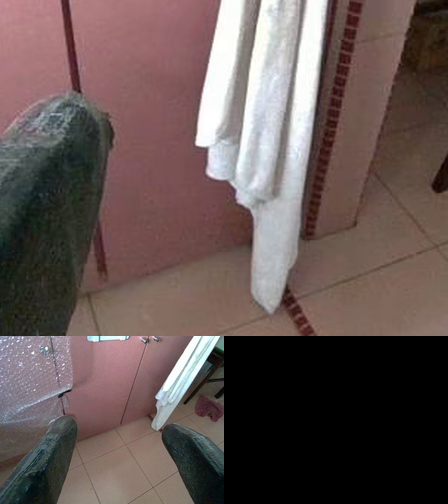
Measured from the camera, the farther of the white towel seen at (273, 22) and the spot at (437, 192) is the spot at (437, 192).
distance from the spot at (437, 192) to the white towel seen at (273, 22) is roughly 712 millimeters
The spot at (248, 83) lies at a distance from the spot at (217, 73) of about 38 millimeters.
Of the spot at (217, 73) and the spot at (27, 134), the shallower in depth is the spot at (27, 134).
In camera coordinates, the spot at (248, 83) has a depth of 661 millimeters.
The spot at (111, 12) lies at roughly 639 millimeters from the camera.
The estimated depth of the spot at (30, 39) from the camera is 628 millimeters.
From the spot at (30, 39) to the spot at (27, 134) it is 592 millimeters.
